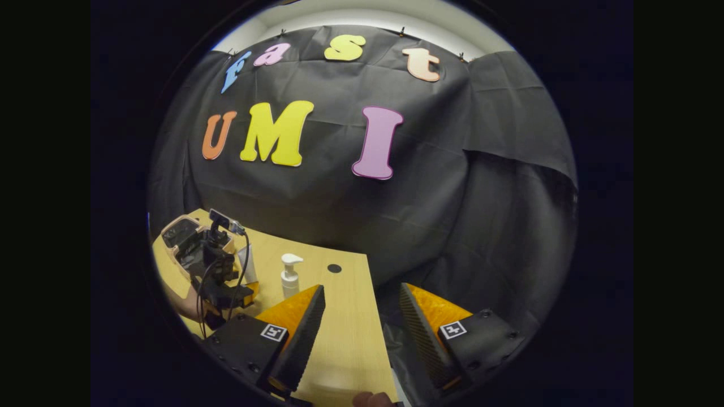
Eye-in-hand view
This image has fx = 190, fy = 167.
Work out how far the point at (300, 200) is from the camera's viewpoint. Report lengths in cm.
74.4 centimeters.

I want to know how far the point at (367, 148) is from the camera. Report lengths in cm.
70.2 centimeters.

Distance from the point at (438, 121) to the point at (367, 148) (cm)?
41.4 centimeters.

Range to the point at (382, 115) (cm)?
67.0 centimeters.

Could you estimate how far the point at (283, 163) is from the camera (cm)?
69.5 centimeters.

